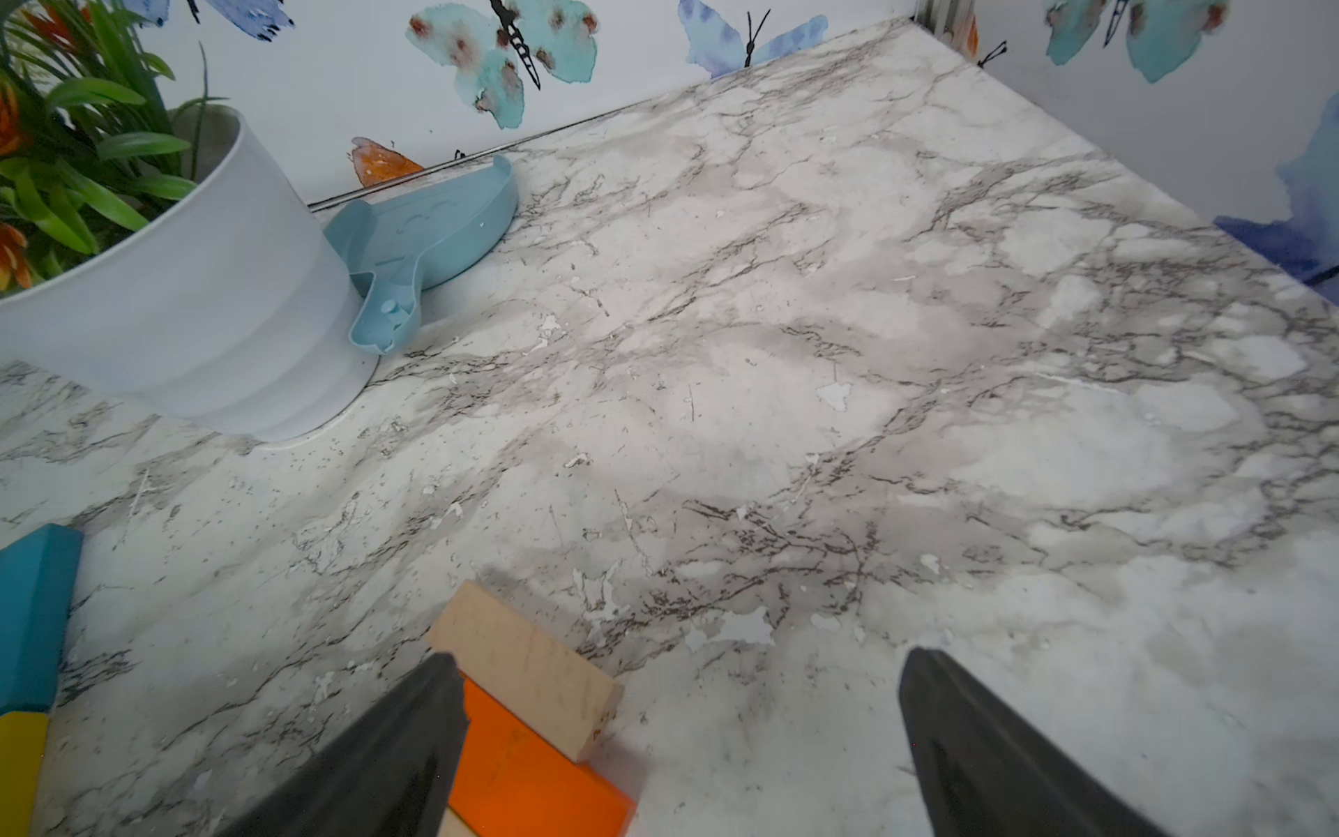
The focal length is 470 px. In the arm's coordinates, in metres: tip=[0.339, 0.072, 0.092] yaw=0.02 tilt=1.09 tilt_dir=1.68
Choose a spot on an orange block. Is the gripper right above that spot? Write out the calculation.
Orange block: pixel (523, 792)
Spot straight below the gripper: (713, 722)
Error right in the image ≈ -0.061 m
Error up in the image ≈ -0.019 m
Image right, in the arm's axes = (cos(yaw), sin(yaw)) = (cos(0.02), sin(0.02)) = (1.000, 0.020)
Image up, in the arm's axes = (-sin(yaw), cos(yaw)) = (-0.020, 1.000)
Move = error right × image right + error up × image up = -0.061 × (1.000, 0.020) + (-0.019) × (-0.020, 1.000) = (-0.061, -0.020) m
Goal = tip + move = (0.339, 0.072) + (-0.061, -0.020) = (0.278, 0.052) m
Length of the move = √((-0.061)² + (-0.020)²) = 0.064 m
Lined up (within 0.02 m)? 0.064 ≥ 0.02, so no
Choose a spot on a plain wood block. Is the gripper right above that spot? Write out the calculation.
Plain wood block: pixel (527, 669)
Spot straight below the gripper: (713, 722)
Error right in the image ≈ -0.066 m
Error up in the image ≈ 0.014 m
Image right, in the arm's axes = (cos(yaw), sin(yaw)) = (cos(0.02), sin(0.02)) = (1.000, 0.020)
Image up, in the arm's axes = (-sin(yaw), cos(yaw)) = (-0.020, 1.000)
Move = error right × image right + error up × image up = -0.066 × (1.000, 0.020) + 0.014 × (-0.020, 1.000) = (-0.066, 0.013) m
Goal = tip + move = (0.339, 0.072) + (-0.066, 0.013) = (0.273, 0.085) m
Length of the move = √((-0.066)² + 0.013²) = 0.067 m
Lined up (within 0.02 m)? 0.067 ≥ 0.02, so no
